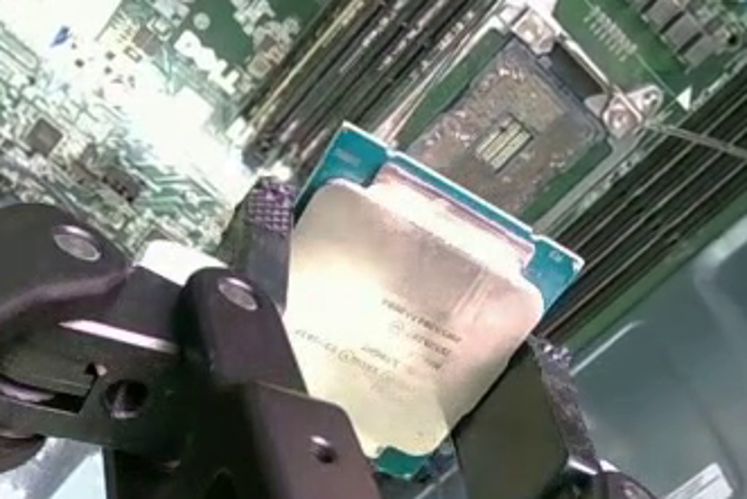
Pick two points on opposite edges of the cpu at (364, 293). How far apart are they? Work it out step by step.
Physical size ≈ 4.2 cm
Edges: (289, 248), (500, 375)
Apparent size = √((500 − 289)² + (375 − 248)²) = 246 px
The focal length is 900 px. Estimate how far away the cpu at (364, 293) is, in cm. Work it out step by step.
Distance = focal length × physical size ÷ apparent size = 900 × 4.2 ÷ 246 = 15.4 cm
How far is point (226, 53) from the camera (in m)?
0.321
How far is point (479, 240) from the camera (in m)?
0.139
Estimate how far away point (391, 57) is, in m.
0.319
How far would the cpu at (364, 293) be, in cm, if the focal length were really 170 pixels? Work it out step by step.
Distance = focal length × physical size ÷ apparent size = 170 × 4.2 ÷ 246 = 2.9 cm
